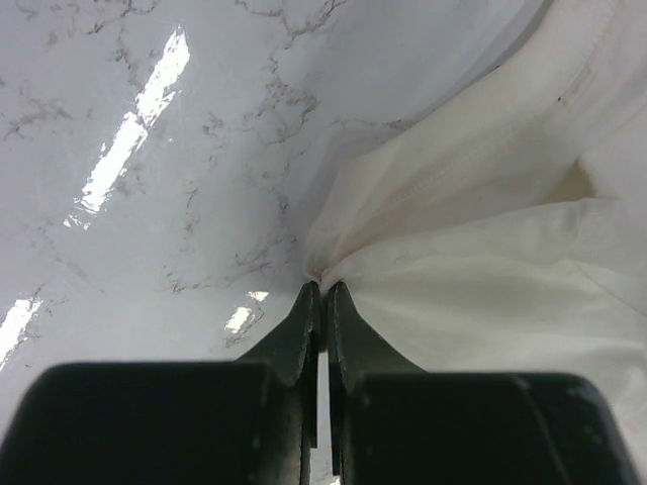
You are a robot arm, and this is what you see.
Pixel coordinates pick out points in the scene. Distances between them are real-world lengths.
- point [402, 89] ↔ point [385, 128] distance: 0.5 in
- point [114, 25] / point [72, 87] distance: 0.8 in
- point [609, 231] distance from point [442, 159]: 3.2 in
- measured depth of point [402, 89]: 5.1 in
- farthest of point [114, 25] and point [442, 159]: Point [442, 159]
- range to point [609, 231]: 6.4 in
